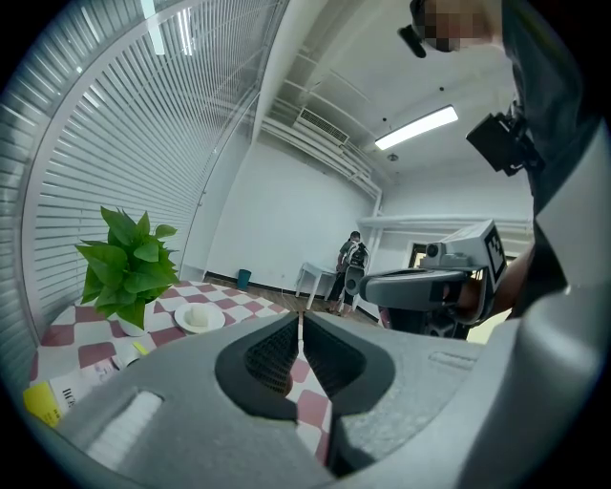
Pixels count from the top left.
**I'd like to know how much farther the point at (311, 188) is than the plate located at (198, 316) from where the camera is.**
2.48m

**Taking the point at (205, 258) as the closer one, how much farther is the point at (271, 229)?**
0.72m

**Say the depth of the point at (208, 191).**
1.11m

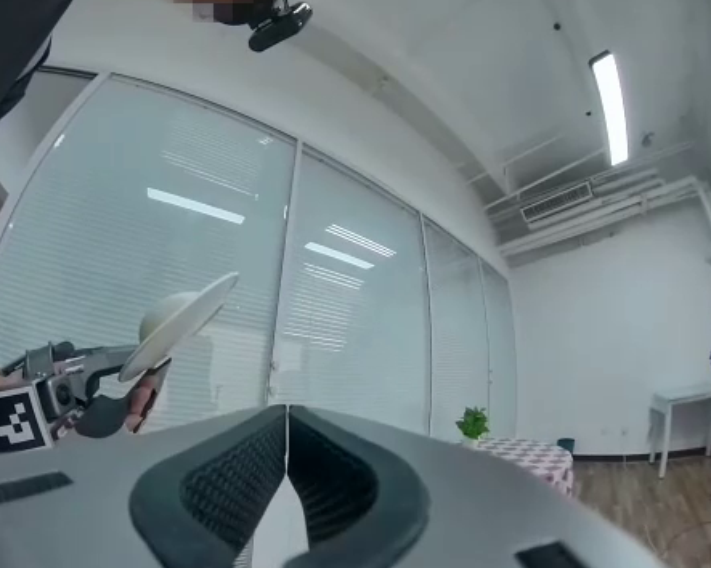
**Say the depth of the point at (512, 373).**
2.82m

